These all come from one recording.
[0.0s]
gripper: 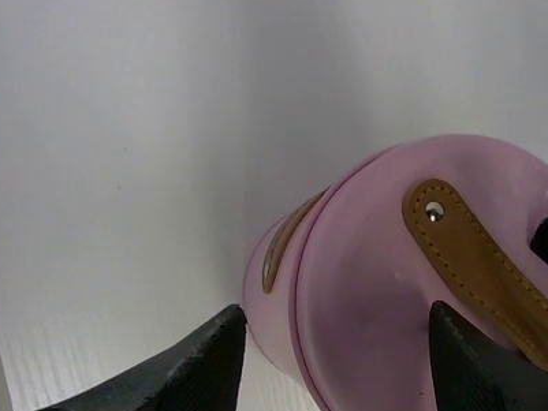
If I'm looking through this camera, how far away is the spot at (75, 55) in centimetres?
29.6 cm
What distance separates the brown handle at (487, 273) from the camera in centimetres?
14.5 cm
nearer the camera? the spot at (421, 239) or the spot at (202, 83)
The spot at (421, 239)
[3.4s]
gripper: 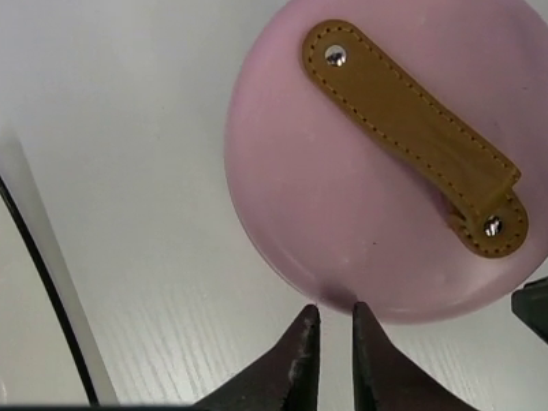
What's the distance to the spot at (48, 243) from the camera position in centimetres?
30.7 cm
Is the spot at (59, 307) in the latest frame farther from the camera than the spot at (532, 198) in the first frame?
Yes
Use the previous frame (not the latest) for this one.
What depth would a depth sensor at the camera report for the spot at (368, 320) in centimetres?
14.1 cm
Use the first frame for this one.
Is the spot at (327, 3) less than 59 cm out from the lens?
Yes
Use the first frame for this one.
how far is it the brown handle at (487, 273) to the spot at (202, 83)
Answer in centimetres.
20.7 cm
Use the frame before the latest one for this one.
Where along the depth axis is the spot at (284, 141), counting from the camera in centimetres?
31.0 cm
